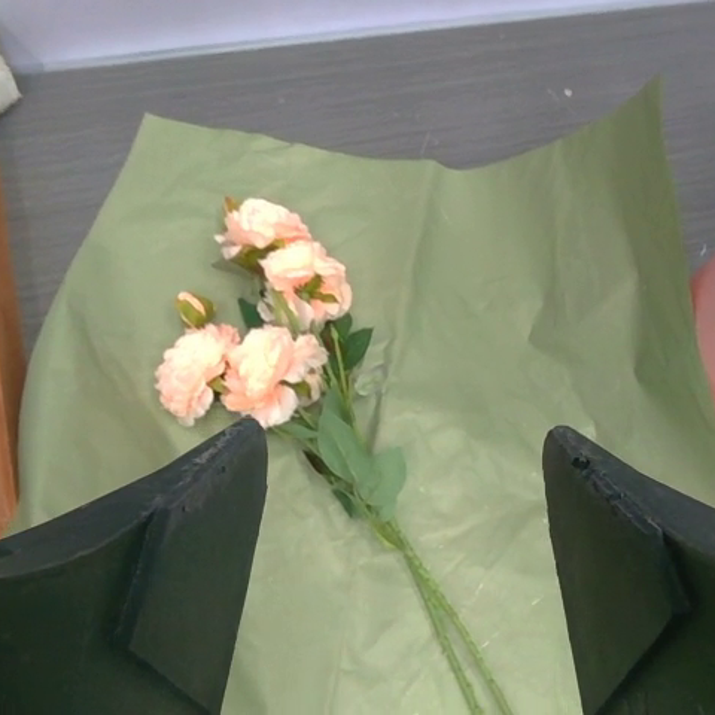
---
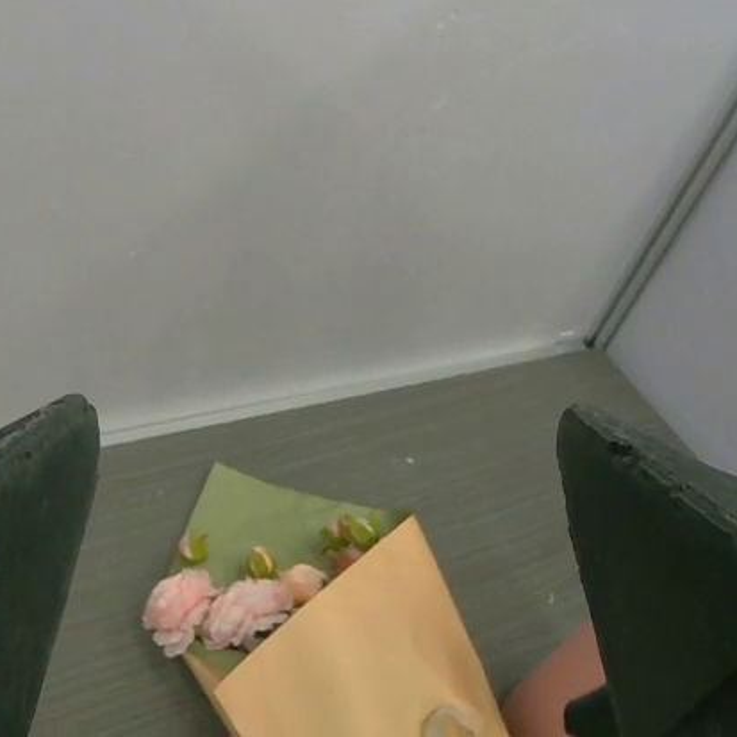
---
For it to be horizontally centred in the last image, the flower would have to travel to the right.
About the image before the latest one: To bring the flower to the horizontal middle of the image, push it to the right.
